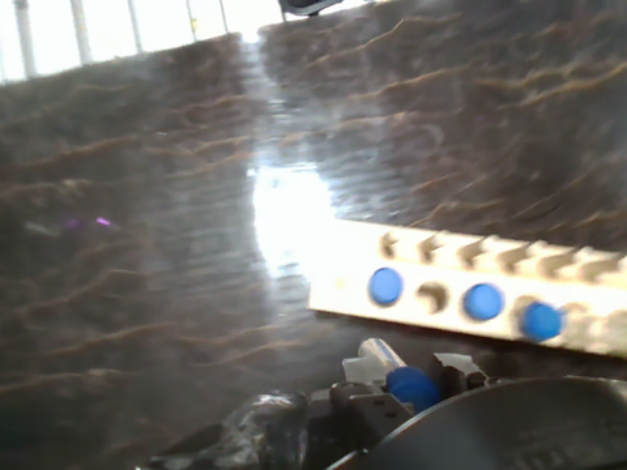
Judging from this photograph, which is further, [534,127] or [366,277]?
[534,127]

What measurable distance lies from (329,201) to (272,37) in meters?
0.137

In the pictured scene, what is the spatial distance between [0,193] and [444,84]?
0.352 meters

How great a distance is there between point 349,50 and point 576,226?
0.717 feet

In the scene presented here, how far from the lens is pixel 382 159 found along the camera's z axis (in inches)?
17.88

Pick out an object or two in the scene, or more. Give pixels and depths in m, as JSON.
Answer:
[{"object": "rack", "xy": [504, 307], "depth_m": 0.356}]

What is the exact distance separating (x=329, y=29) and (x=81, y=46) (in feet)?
0.640

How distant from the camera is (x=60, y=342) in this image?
44.2 centimetres

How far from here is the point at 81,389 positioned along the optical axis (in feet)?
1.439

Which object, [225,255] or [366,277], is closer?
[366,277]

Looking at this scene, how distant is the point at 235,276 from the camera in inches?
17.58

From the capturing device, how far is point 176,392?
439 millimetres

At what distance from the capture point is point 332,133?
0.456 m

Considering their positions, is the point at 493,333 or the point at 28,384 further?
the point at 28,384

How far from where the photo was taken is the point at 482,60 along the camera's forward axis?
460 mm

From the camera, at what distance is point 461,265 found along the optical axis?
43.5 cm

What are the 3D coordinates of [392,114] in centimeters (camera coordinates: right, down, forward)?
(6.1, -9.3, 45.7)

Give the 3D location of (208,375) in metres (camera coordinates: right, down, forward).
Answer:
(-0.079, 0.105, 0.440)
